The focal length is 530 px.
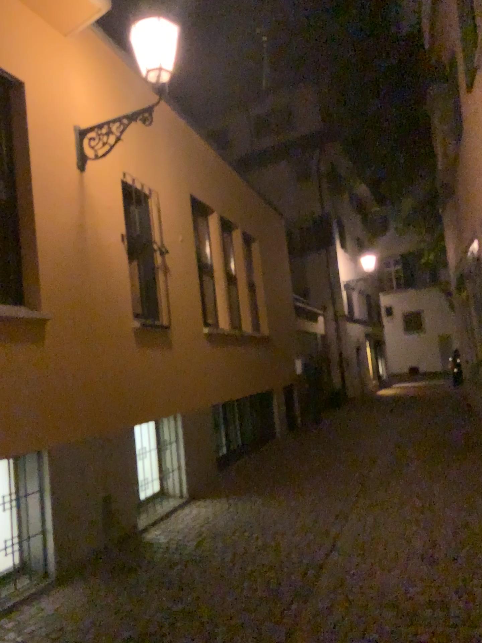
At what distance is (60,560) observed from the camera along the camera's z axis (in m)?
4.16

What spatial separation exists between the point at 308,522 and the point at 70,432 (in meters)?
2.31

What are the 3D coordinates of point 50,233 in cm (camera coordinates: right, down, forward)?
(-164, -70, 455)

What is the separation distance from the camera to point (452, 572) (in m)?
3.48

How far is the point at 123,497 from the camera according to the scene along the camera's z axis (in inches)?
195

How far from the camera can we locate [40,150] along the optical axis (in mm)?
4660

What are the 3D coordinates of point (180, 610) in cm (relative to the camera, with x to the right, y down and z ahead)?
(-39, 196, 349)

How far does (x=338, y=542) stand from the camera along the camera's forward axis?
14.3 ft

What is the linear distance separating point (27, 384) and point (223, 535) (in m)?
2.11

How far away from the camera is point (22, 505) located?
396cm

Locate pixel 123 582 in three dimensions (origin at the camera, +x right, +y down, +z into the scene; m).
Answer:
(-0.85, 1.94, 3.82)

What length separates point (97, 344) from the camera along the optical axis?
490 cm

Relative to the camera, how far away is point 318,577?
12.1ft

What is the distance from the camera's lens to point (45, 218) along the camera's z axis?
4.54 metres

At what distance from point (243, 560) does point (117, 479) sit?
1.52m
